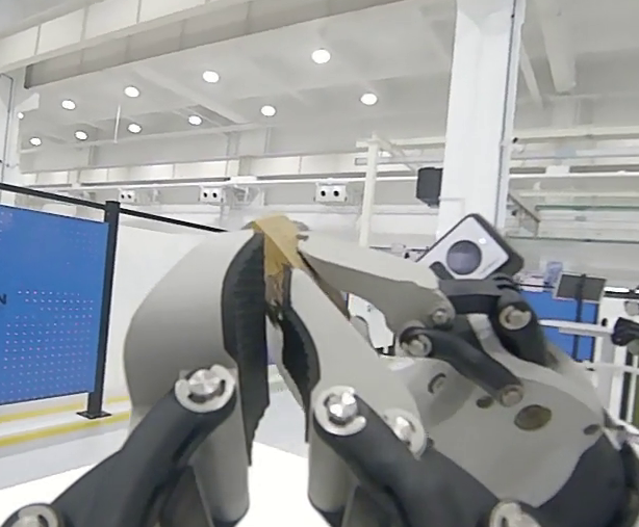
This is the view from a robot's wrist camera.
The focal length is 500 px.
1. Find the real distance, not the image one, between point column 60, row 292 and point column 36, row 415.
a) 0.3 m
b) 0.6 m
b)
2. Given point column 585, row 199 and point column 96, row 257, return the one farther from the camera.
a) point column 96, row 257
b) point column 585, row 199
b)
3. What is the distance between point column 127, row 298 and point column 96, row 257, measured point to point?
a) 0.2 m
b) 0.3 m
b)
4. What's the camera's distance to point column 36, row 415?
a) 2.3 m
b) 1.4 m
a)
